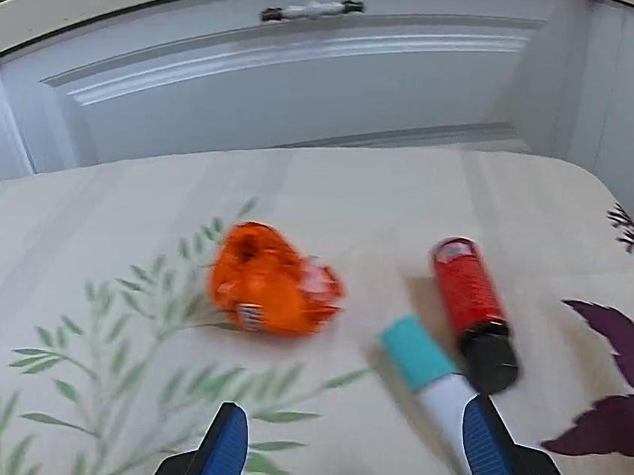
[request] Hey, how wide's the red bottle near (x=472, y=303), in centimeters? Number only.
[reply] 2.3
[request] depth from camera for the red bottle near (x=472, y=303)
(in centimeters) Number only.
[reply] 17.7
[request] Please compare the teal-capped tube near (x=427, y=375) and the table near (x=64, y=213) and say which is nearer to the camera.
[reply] teal-capped tube
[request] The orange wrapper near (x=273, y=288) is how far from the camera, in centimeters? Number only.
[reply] 17.5
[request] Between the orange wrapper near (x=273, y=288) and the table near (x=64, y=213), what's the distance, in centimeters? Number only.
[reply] 21.9
